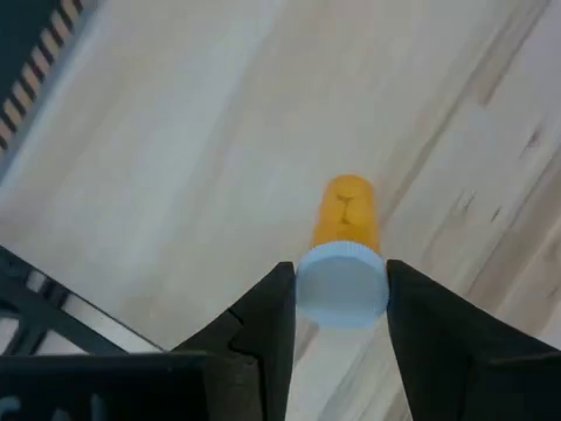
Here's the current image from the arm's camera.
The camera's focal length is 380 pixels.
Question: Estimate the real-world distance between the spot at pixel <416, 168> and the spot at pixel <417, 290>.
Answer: about 28.4 cm

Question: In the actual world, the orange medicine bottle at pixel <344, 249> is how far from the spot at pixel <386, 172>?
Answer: about 11.9 cm

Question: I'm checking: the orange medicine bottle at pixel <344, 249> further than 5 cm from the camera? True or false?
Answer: true

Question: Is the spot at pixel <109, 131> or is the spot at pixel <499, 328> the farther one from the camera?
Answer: the spot at pixel <109, 131>

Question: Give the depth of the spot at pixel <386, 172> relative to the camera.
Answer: about 20.2 cm

